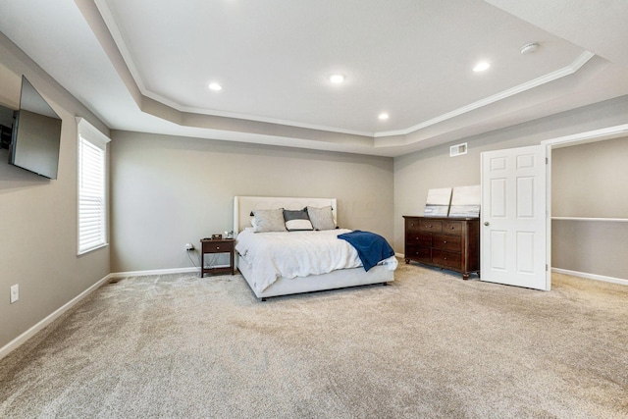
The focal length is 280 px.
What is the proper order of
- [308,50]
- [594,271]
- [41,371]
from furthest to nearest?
[594,271]
[308,50]
[41,371]

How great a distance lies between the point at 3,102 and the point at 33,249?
1233mm

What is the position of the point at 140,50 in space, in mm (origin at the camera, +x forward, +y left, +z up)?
(2689, 1681, 1543)

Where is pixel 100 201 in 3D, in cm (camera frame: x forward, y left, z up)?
(406, 313, 12)

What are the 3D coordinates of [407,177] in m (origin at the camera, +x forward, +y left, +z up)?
(6.20, -2.10, 0.72)

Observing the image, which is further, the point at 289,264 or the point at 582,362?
the point at 289,264

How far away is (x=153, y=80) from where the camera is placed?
11.0 ft

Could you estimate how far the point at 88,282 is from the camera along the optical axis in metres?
3.58

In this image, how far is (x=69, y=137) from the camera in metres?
3.08

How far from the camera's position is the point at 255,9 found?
6.98ft

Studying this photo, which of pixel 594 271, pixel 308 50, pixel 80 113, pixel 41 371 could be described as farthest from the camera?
pixel 594 271

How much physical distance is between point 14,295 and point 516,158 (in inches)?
223

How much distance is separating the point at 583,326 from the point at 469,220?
197cm

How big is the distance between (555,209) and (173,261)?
6.61 metres

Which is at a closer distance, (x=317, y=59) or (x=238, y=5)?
(x=238, y=5)

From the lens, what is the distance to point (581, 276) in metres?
4.35

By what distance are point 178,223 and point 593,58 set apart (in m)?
5.79

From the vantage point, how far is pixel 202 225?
16.2 feet

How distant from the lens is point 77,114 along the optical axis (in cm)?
323

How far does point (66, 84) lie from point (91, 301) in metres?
2.41

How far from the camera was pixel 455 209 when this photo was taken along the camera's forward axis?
16.4 ft

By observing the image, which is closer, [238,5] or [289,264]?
[238,5]

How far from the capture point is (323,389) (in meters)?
1.69
